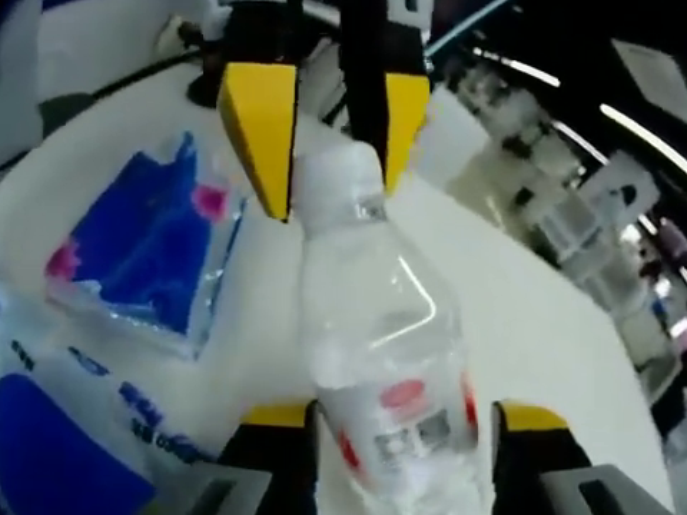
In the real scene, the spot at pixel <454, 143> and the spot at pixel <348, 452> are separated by 186.6 centimetres, point to point.
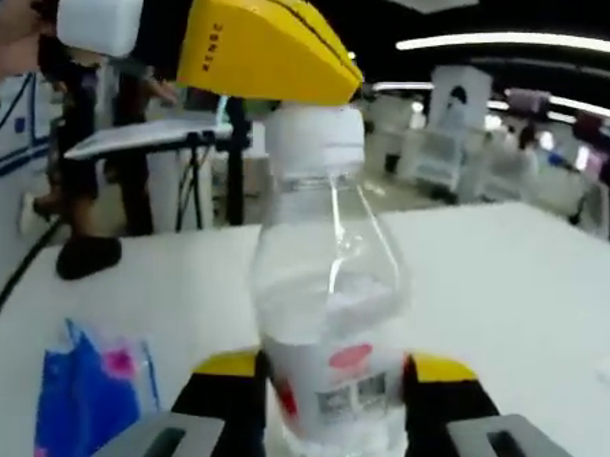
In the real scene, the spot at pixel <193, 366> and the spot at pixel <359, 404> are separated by 16.0 centimetres, point to point.
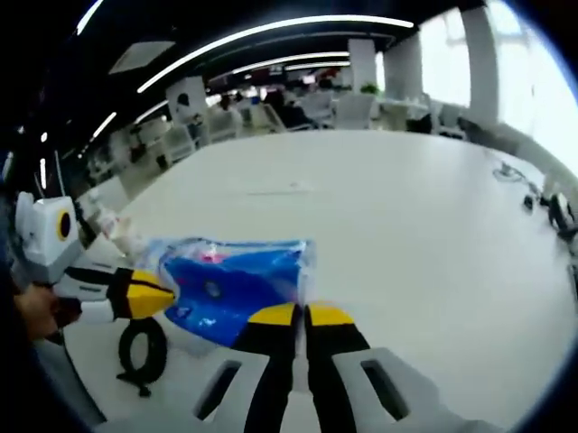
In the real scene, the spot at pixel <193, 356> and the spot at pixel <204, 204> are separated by 35.5 centimetres, point to point.
